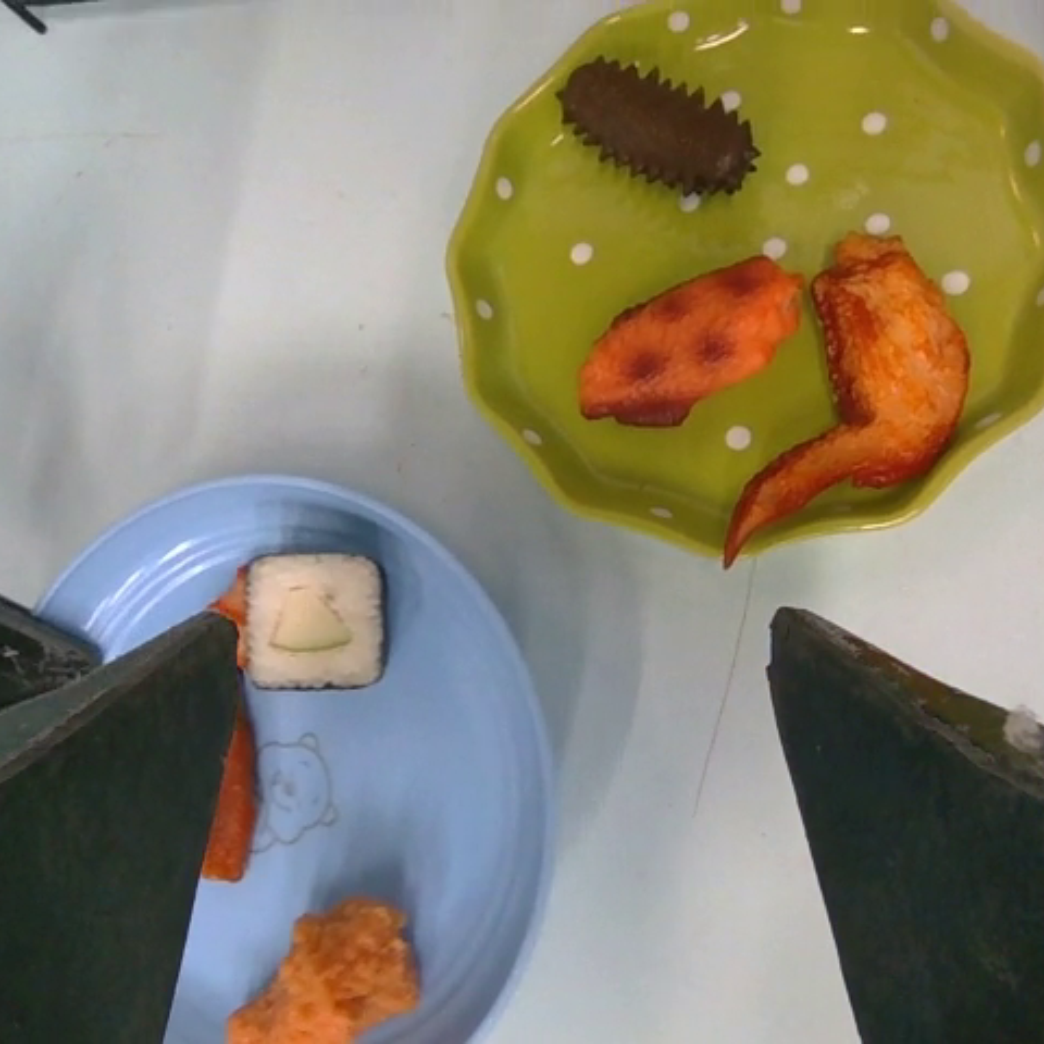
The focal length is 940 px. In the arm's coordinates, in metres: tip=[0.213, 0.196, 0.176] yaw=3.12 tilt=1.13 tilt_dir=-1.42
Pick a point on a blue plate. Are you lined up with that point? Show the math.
Blue plate: pixel (446, 740)
Where the gripper would land if lowered vertically: (681, 680)
Offset right in the image ≈ -0.071 m
Offset up in the image ≈ -0.019 m
Image right, in the arm's axes = (cos(yaw), sin(yaw)) = (cos(3.12), sin(3.12)) = (-1.000, 0.022)
Image up, in the arm's axes = (-sin(yaw), cos(yaw)) = (-0.022, -1.000)
Move = offset right · image right + offset up · image up = -0.071 · (-1.000, 0.022) + (-0.019) · (-0.022, -1.000) = (0.071, 0.017) m
Target = tip + move = (0.213, 0.196) + (0.071, 0.017) = (0.284, 0.213) m
Distance to move = √(0.071² + 0.017²) = 0.073 m
Lined up (within 0.02 m)? 0.073 ≥ 0.02, so no
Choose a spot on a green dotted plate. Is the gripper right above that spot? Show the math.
Green dotted plate: pixel (881, 131)
Where the gripper would land if lowered vertically: (681, 680)
Offset right in the image ≈ 0.072 m
Offset up in the image ≈ 0.171 m
Image right, in the arm's axes = (cos(yaw), sin(yaw)) = (cos(3.12), sin(3.12)) = (-1.000, 0.022)
Image up, in the arm's axes = (-sin(yaw), cos(yaw)) = (-0.022, -1.000)
Move = offset right · image right + offset up · image up = 0.072 · (-1.000, 0.022) + 0.171 · (-0.022, -1.000) = (-0.076, -0.169) m
Target = tip + move = (0.213, 0.196) + (-0.076, -0.169) = (0.137, 0.027) m
Distance to move = √((-0.076)² + (-0.169)²) = 0.185 m
Lined up (within 0.02 m)? 0.185 ≥ 0.02, so no
